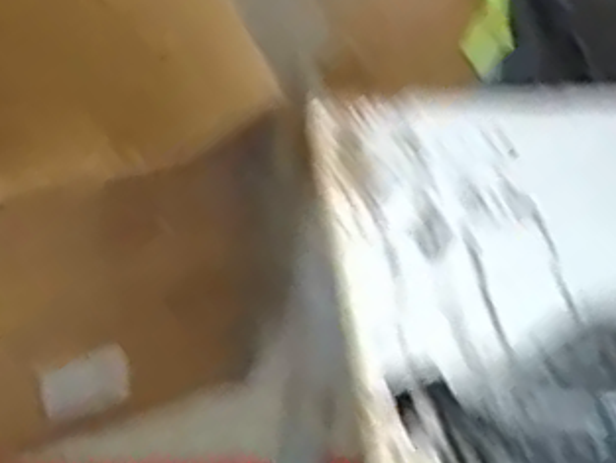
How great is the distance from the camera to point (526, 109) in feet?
2.842

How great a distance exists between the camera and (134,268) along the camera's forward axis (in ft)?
4.069

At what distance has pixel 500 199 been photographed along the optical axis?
2.576ft

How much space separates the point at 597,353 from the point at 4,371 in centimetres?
81.4

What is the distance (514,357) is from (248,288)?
0.664 metres

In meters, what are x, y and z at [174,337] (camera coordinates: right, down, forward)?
(-0.157, 0.124, 1.330)

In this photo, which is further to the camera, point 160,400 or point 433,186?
point 160,400

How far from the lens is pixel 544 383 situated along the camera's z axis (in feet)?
2.157

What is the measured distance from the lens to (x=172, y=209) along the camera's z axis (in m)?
1.190

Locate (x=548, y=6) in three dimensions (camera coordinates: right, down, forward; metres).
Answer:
(0.254, -0.237, 1.177)

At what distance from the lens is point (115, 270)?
1.235 metres

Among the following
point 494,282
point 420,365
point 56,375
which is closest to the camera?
point 420,365

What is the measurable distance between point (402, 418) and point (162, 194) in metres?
0.583

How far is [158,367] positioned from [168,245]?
19.6 cm

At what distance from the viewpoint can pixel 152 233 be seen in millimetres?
1210

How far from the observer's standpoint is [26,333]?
125.9 cm

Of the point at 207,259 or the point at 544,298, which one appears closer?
the point at 544,298

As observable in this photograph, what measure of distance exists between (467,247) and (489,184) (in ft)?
0.233

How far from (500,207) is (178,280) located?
22.51 inches

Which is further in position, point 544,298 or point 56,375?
point 56,375

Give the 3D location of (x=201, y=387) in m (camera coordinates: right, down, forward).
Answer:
(-0.132, 0.191, 1.407)

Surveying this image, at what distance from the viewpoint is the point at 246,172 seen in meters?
1.179

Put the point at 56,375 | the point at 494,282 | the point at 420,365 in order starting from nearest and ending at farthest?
the point at 420,365 → the point at 494,282 → the point at 56,375
